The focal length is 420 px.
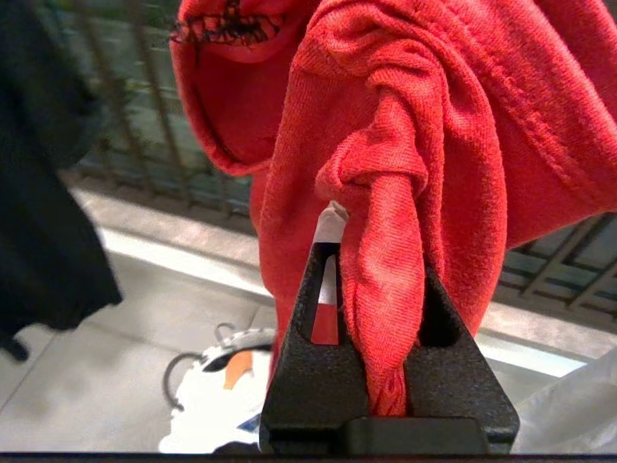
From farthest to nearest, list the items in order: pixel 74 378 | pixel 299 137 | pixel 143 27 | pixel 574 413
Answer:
pixel 74 378
pixel 143 27
pixel 574 413
pixel 299 137

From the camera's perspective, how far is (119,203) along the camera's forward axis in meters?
1.342

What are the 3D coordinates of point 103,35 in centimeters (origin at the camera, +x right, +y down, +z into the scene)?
(-44.9, -42.8, 92.7)

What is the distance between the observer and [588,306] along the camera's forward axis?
1.080 meters

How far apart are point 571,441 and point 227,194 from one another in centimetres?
97.4

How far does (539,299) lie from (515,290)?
65 millimetres

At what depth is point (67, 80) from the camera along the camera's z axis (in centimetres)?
57.1

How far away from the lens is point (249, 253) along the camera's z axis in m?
1.235

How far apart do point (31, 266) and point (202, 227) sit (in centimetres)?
62.6

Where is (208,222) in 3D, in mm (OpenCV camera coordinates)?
(-306, -26, 1292)

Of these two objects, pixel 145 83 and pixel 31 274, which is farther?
pixel 145 83

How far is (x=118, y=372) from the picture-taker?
4.203 ft

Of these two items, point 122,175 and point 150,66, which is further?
point 122,175

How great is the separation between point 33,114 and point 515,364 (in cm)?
128.9

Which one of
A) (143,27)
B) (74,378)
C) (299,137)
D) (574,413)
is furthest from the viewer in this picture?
(74,378)

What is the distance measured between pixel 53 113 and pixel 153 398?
936mm

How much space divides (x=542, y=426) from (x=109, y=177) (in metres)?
1.280

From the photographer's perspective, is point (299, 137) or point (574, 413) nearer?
point (299, 137)

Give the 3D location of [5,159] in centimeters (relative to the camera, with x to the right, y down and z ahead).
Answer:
(-40.3, -9.6, 56.8)

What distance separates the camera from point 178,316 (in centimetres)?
139.3

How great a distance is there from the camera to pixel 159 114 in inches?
41.03

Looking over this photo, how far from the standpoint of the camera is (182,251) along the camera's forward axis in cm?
127.9

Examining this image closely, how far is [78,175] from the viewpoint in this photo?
4.372ft
